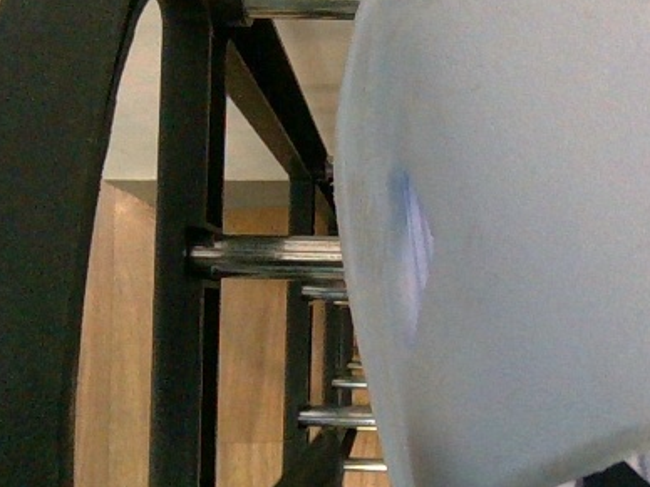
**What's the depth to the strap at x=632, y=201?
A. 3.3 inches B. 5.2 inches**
A. 3.3 inches

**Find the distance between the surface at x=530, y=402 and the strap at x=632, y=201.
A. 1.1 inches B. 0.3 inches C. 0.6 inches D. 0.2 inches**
A. 1.1 inches

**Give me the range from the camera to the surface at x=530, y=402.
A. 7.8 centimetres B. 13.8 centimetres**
A. 7.8 centimetres

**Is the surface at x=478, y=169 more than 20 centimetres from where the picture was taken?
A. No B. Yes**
A. No

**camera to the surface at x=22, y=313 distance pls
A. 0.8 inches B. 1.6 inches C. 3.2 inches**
C. 3.2 inches

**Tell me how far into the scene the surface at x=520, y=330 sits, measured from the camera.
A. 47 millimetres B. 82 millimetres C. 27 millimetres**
B. 82 millimetres

